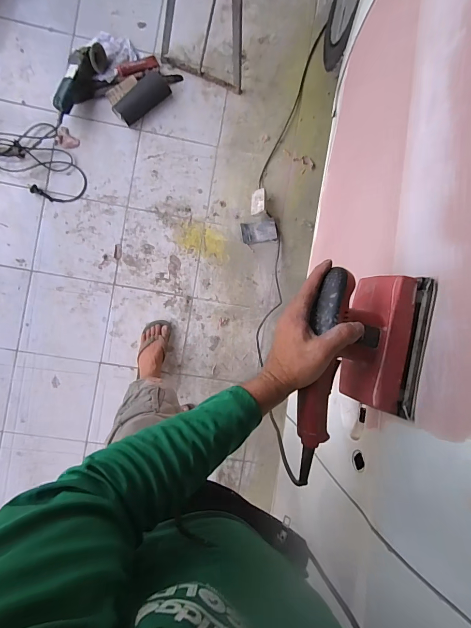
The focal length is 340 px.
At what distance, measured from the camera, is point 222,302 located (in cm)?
136.9

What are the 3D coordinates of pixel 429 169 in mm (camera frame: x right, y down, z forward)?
(285, -212, 494)

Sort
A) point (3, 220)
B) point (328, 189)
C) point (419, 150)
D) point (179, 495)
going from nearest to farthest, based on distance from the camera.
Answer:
1. point (179, 495)
2. point (419, 150)
3. point (328, 189)
4. point (3, 220)

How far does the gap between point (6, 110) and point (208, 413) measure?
1.573 metres

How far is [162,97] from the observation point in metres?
1.327

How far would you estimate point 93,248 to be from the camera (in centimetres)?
132.3

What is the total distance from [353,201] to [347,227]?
0.197 feet

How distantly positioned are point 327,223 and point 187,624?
851 mm

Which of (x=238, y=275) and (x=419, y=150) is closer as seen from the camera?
(x=419, y=150)

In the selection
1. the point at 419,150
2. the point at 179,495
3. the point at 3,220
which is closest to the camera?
the point at 179,495

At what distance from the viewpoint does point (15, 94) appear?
1320 mm

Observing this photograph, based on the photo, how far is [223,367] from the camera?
1.367 meters

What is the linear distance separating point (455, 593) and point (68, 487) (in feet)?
1.403

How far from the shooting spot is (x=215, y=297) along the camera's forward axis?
1.365 m

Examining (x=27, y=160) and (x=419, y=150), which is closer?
(x=419, y=150)

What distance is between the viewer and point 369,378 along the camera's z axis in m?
0.439

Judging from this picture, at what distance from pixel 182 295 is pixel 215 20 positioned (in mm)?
1138

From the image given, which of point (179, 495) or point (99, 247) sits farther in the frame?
point (99, 247)

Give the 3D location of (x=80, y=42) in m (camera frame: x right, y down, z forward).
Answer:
(-0.613, -1.069, 1.328)

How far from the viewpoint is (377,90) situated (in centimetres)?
70.6

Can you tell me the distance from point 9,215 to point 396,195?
54.04 inches

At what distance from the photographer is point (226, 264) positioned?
136.8 centimetres

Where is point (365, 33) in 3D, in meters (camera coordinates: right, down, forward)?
(0.336, -0.724, 0.869)
